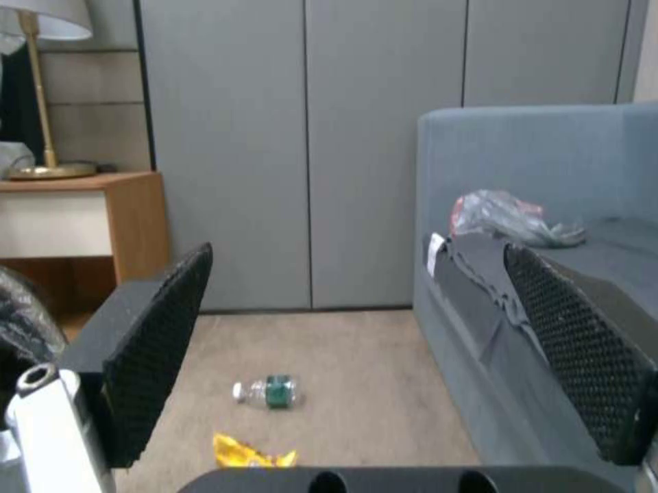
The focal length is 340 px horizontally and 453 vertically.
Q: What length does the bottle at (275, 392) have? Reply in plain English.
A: Roughly 178 mm at its longest.
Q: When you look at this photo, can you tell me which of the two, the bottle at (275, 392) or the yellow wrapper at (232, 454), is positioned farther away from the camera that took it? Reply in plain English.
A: The bottle, I'd say.
